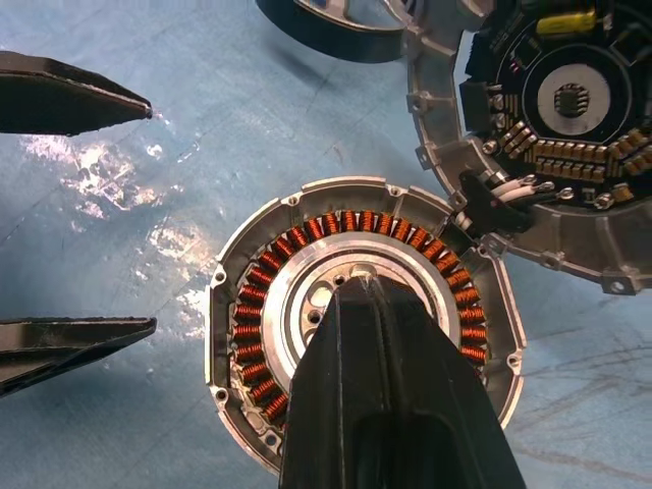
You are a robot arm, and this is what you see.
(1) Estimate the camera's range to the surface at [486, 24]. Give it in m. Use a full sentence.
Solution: The estimated depth of the surface at [486, 24] from the camera is 0.099 m.
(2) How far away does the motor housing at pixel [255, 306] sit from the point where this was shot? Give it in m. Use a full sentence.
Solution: The camera sees the motor housing at pixel [255, 306] at a depth of 0.129 m.
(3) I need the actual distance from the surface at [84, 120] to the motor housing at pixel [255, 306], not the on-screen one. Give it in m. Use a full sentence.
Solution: The real-world distance between the surface at [84, 120] and the motor housing at pixel [255, 306] is approximately 0.084 m.
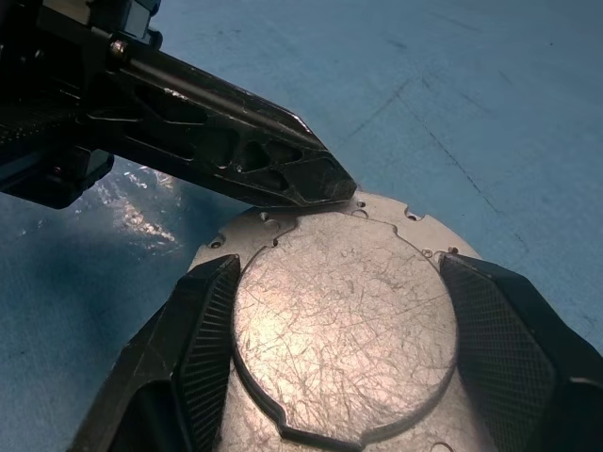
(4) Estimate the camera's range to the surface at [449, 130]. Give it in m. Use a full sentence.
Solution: The estimated depth of the surface at [449, 130] from the camera is 0.205 m.
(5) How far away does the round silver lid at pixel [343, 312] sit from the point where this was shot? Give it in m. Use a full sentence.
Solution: The camera sees the round silver lid at pixel [343, 312] at a depth of 0.091 m.
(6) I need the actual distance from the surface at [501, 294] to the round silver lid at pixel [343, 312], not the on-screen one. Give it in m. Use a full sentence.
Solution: The real-world distance between the surface at [501, 294] and the round silver lid at pixel [343, 312] is approximately 0.035 m.
